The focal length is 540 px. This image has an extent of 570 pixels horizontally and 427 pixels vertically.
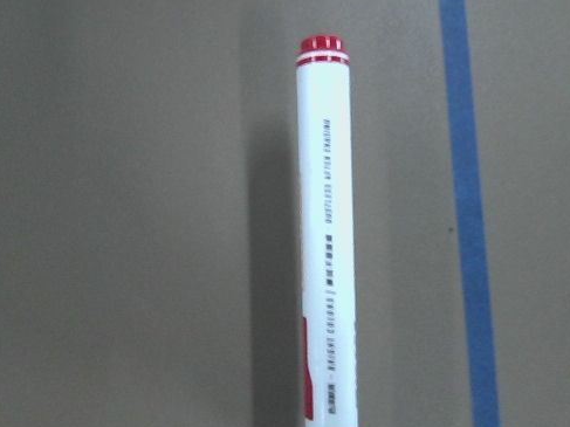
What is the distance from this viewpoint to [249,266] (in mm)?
203

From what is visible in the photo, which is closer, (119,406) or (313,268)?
(313,268)

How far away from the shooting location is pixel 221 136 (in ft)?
0.68

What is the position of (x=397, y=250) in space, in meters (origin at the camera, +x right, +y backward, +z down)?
(0.043, -0.208, 0.014)

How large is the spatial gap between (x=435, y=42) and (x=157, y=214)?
0.421 ft

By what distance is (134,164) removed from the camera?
20.2 centimetres

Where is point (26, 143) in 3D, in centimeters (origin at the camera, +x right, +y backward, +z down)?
(-9.4, -19.9, -2.6)

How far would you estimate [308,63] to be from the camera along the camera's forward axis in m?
0.15

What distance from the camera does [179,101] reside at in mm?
205

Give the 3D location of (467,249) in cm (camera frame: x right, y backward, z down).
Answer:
(7.1, -21.0, 1.4)

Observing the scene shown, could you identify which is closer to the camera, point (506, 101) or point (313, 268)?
point (313, 268)

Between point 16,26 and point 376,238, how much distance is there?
15.6 centimetres

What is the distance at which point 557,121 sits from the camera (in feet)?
0.71

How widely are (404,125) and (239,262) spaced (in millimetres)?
83

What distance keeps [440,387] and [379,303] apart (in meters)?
0.04

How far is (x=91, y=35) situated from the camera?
204 millimetres

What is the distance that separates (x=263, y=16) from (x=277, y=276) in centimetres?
10.0

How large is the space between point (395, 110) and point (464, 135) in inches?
1.15

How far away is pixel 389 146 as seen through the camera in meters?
0.21

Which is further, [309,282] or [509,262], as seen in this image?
[509,262]

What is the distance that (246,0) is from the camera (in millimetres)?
209
